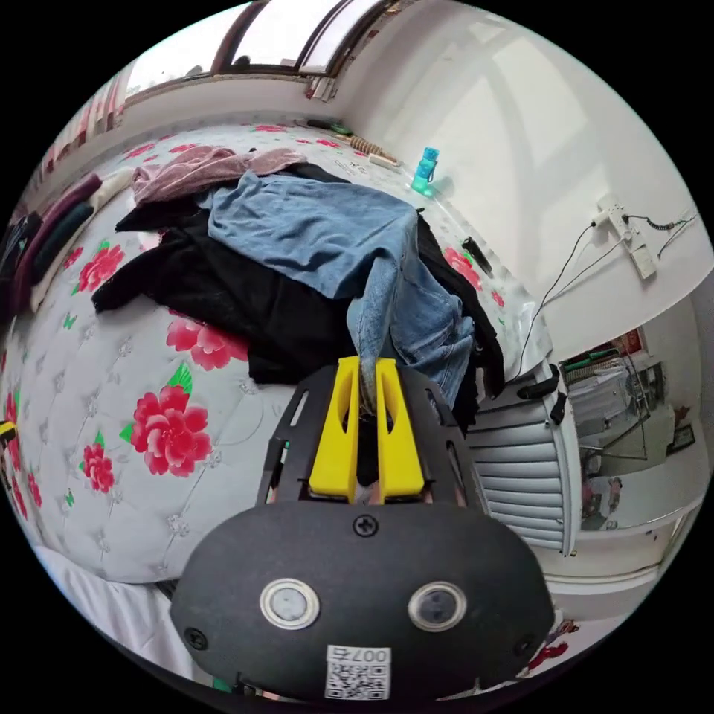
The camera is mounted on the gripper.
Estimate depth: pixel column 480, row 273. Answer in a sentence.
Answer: Pixel column 480, row 273 sits 84.6 centimetres from the camera.
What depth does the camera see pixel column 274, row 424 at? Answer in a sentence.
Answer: Measured from the camera, pixel column 274, row 424 is 32.8 centimetres away.
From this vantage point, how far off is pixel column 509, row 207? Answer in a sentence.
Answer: Along the camera's viewing axis, pixel column 509, row 207 is 67.8 centimetres out.
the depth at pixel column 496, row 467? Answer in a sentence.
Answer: The depth of pixel column 496, row 467 is 112.2 centimetres.
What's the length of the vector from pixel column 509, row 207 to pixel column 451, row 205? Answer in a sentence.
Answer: Measured in 3D, the distance from pixel column 509, row 207 to pixel column 451, row 205 is 33.8 centimetres.
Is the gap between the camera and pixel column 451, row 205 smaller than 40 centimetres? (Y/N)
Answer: N
